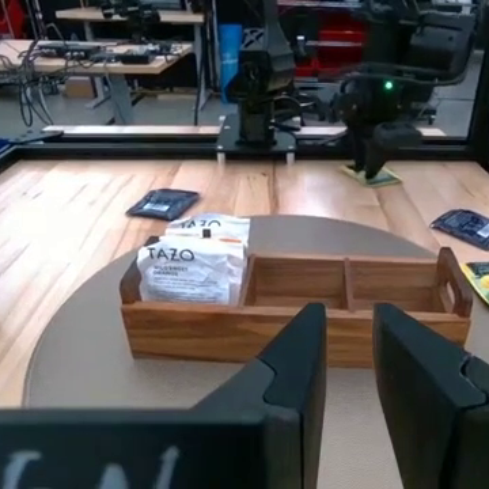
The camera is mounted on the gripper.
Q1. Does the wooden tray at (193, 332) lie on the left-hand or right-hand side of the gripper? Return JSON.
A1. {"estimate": "left"}

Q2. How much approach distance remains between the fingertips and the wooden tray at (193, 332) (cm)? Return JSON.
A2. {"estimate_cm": 17.4}

